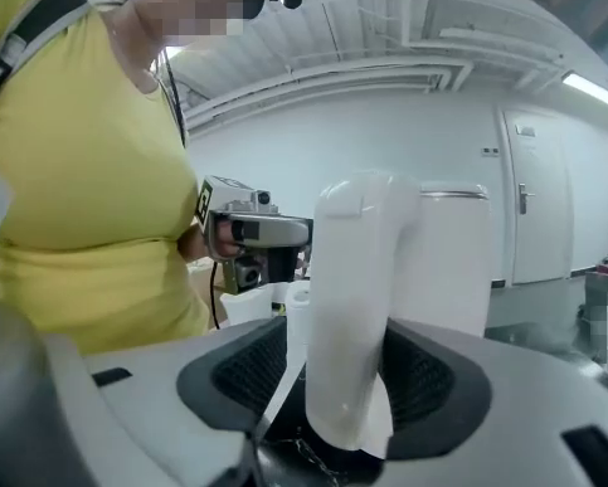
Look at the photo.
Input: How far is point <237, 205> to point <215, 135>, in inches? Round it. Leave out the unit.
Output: 130
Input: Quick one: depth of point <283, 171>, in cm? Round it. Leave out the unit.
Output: 232
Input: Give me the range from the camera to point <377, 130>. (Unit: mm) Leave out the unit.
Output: 1791
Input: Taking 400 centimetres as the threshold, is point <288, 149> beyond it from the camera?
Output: No
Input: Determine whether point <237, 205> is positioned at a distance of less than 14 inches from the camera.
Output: Yes
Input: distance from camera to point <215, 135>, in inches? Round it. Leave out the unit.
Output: 107
